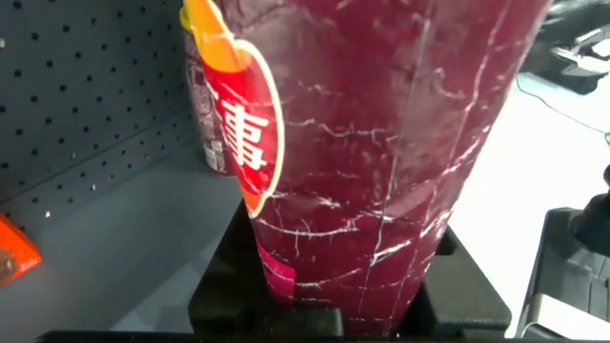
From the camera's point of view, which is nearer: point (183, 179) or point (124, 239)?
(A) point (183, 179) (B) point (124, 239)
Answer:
(B)
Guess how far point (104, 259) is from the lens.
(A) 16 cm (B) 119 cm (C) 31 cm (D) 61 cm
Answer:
(C)
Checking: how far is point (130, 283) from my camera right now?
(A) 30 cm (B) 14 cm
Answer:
(A)
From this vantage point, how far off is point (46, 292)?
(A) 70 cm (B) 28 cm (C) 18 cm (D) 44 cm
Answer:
(B)
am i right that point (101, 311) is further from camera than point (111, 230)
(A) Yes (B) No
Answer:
(B)
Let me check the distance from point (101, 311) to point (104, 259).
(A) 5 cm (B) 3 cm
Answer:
(A)
